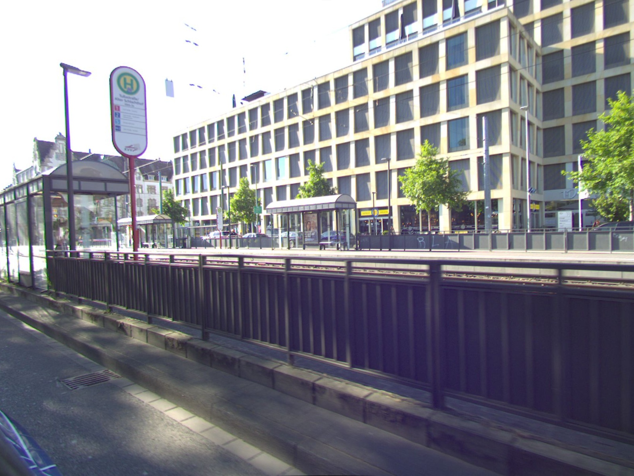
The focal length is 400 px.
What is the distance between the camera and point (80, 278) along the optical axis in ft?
24.0

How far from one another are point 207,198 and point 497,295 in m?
62.9

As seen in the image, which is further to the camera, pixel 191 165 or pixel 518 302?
pixel 191 165

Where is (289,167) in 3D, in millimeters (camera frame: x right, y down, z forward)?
(-3622, -8856, 51669)

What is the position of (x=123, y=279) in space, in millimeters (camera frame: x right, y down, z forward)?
(-2868, 590, 5972)

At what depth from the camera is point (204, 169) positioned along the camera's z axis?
214 ft

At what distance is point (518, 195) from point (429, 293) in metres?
33.0

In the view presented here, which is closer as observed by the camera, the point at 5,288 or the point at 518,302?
the point at 518,302

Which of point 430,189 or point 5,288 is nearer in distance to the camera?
point 5,288

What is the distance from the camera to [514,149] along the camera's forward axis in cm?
3396

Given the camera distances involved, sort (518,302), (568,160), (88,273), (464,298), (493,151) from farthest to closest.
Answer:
(568,160) > (493,151) > (88,273) > (464,298) > (518,302)

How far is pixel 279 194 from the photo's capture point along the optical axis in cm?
5313

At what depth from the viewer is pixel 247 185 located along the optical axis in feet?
156

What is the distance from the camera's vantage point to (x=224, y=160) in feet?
202

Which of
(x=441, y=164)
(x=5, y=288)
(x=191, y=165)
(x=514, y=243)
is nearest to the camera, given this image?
(x=5, y=288)

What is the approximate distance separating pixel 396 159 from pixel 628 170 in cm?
2198

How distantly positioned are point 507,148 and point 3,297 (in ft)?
112

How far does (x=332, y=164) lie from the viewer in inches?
1822

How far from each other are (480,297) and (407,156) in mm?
35640

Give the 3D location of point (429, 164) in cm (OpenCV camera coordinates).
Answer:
(887, -568, 3091)

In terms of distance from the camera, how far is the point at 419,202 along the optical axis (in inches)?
1246

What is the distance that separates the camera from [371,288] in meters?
7.13

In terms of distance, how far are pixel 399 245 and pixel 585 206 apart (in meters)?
21.5
